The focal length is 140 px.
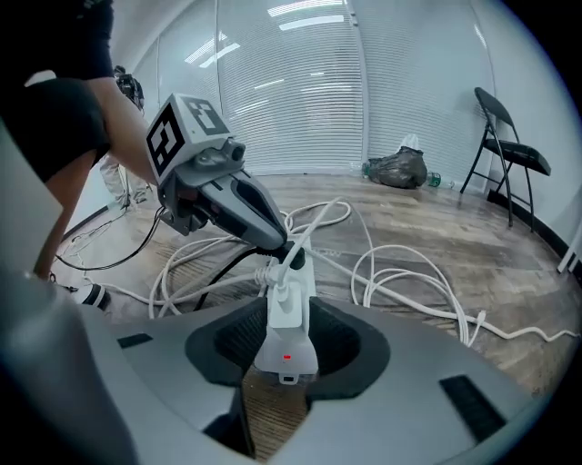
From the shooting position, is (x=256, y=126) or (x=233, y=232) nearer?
(x=233, y=232)

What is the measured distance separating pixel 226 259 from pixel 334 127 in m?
0.99

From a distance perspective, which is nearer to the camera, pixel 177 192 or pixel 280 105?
pixel 177 192

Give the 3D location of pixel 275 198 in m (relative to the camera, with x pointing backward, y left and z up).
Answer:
(-0.525, 0.055, 0.123)

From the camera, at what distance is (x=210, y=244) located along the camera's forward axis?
0.939 feet

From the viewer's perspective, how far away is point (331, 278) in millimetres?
196

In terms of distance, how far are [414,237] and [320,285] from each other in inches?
9.98

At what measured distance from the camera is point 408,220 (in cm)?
31.0

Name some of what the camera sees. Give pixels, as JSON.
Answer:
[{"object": "power strip", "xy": [286, 319]}, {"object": "black charger", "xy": [296, 260]}]

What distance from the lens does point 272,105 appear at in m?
0.79

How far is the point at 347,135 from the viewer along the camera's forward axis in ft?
2.50

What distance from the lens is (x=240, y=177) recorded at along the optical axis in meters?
0.17

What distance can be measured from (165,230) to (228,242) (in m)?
0.32

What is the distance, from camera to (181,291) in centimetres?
18.0

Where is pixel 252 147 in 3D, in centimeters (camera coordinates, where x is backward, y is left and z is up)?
(-101.9, 30.4, 68.2)

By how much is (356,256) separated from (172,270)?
1.191 feet

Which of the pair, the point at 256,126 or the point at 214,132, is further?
the point at 256,126

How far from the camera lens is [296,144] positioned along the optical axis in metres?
0.91
